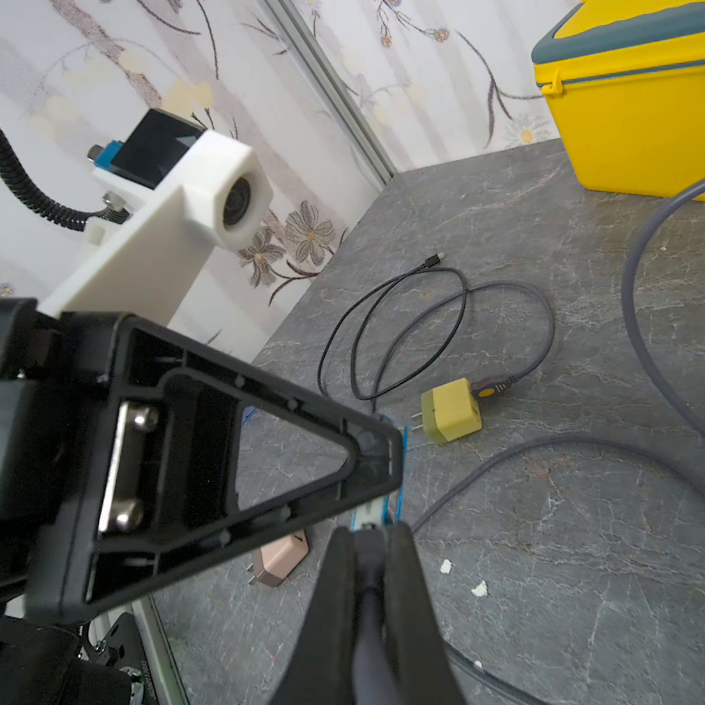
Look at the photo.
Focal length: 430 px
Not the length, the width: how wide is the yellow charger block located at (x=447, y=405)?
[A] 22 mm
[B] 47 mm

[B]

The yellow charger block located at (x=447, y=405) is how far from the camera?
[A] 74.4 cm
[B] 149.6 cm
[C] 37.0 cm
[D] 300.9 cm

[C]

